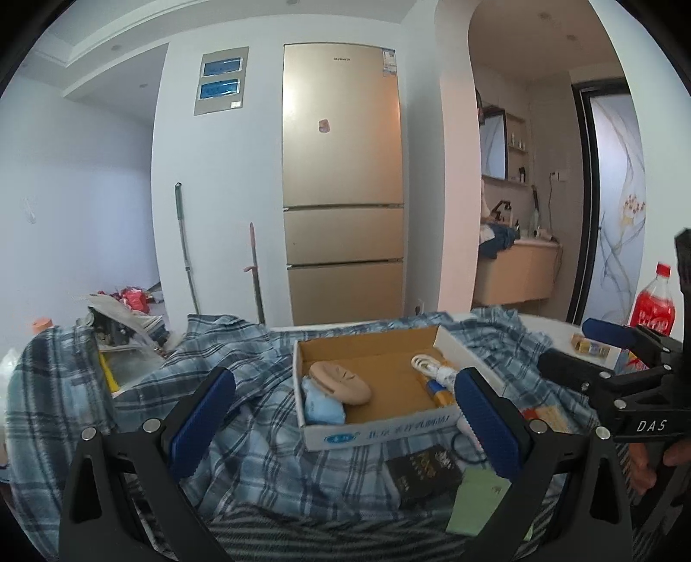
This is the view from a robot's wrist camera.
<question>Length of the straight line joining the plaid cloth @ x=242, y=432 and the box @ x=380, y=427 in millimeters?</question>
<answer>Estimated: 151 millimeters.</answer>
<question>Length of the straight line joining pixel x=493, y=328 and pixel x=326, y=507 in millimeters?</question>
<answer>Estimated: 394 millimeters.</answer>
<question>Length of the straight line joining pixel x=267, y=408 and pixel x=439, y=483 in millimeters?</question>
<answer>Estimated: 214 millimeters.</answer>
